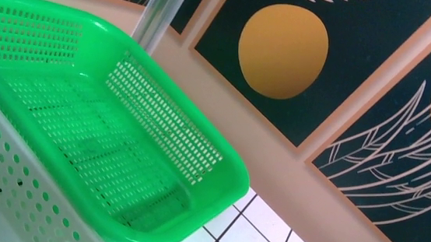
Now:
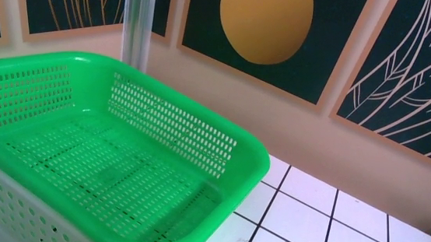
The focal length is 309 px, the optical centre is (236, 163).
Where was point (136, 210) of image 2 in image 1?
[108, 190]
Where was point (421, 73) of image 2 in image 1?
[392, 153]
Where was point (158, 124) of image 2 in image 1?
[152, 113]
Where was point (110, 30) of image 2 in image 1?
[132, 8]
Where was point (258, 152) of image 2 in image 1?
[240, 174]
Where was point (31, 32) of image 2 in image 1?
out of view
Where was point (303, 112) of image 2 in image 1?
[283, 150]
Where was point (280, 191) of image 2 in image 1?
[243, 214]
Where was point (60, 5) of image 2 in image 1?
out of view
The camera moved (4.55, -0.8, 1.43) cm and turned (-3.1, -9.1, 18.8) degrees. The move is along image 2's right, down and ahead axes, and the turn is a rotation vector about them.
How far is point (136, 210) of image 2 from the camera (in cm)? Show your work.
In image 1: (108, 190)
Lens distortion: small
Without the rotation = (108, 190) rotated by (3.1, 9.1, -18.8) degrees = (174, 203)
Disparity in x = 174 − 136 = 38 px
Pixels from centre = 174 − 236 = -62 px
Depth = (focal length × move right − pixels from centre × move ahead) / disparity = (309 × 4.55 − (-62) × 1.43) / 38 = (1405.95 − (-88.66)) / 38 = 1494.61 / 38 = 39.3 cm
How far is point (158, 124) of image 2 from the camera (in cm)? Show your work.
In image 1: (152, 113)
Lens distortion: small
Without the rotation = (152, 113) rotated by (3.1, 9.1, -18.8) degrees = (188, 119)
Disparity in x = 188 − 158 = 30 px
Pixels from centre = 188 − 236 = -48 px
Depth = (focal length × move right − pixels from centre × move ahead) / disparity = (309 × 4.55 − (-48) × 1.43) / 30 = (1405.95 − (-68.64)) / 30 = 1474.59 / 30 = 49.2 cm
